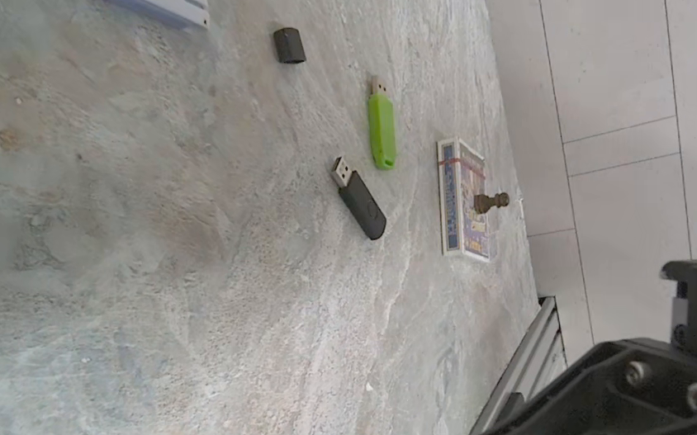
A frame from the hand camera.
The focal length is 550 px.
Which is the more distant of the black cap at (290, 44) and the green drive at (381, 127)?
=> The green drive
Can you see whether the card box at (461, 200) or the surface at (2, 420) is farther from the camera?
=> The card box at (461, 200)
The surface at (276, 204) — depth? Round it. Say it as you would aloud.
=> Twenty-seven centimetres
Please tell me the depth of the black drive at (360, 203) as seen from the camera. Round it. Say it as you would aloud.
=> Thirty-two centimetres
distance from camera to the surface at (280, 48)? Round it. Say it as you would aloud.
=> Thirty centimetres
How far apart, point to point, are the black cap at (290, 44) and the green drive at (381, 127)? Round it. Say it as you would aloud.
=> Nine centimetres
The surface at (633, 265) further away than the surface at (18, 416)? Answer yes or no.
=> Yes
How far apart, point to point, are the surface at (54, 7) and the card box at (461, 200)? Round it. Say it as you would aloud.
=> Thirty centimetres
